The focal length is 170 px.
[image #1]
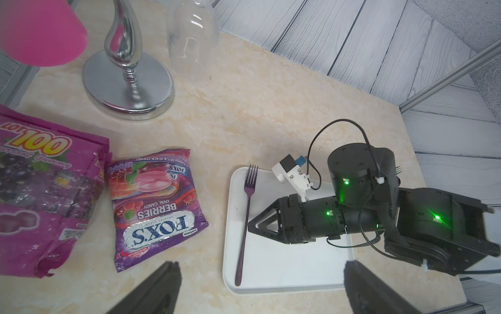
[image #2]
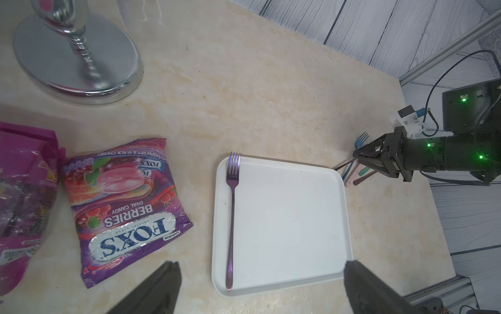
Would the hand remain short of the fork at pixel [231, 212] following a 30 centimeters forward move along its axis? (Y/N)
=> N
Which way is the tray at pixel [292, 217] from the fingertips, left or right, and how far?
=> 7.5 centimeters right
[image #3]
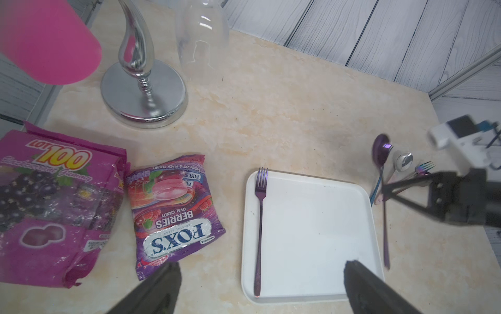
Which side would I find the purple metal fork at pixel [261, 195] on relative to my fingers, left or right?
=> Right
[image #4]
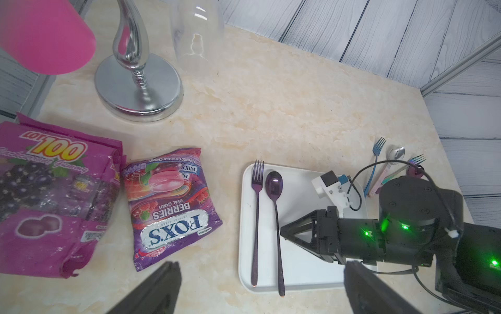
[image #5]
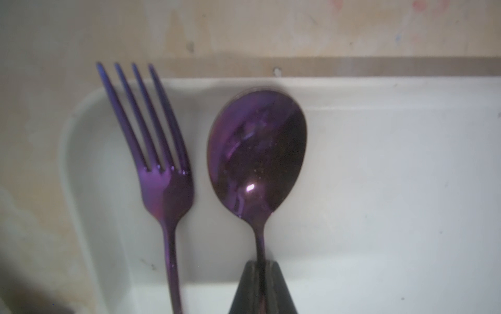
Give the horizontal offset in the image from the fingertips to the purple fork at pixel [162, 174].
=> 3.8 centimeters left
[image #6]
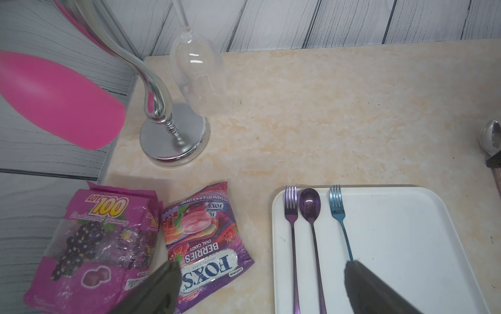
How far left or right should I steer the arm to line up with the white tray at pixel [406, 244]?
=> 25.1 centimeters right
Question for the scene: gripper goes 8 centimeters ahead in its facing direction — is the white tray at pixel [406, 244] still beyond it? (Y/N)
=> Y
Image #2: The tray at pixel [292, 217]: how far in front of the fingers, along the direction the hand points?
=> 21.1 centimeters
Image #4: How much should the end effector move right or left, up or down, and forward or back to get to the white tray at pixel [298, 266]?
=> 8.0 centimeters right; 21.8 centimeters down; 15.1 centimeters forward
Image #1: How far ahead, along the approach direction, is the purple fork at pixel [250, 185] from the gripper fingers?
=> 24.1 centimeters
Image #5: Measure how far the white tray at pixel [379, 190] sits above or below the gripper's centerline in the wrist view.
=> 3.9 centimeters up
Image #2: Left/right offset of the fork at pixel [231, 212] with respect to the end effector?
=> 4.1 centimeters left
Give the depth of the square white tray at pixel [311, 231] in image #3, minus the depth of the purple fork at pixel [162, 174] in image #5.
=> 28.3 centimeters
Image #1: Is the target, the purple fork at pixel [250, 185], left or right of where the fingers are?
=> Left
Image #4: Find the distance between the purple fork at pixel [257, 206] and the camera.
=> 33.7 centimeters
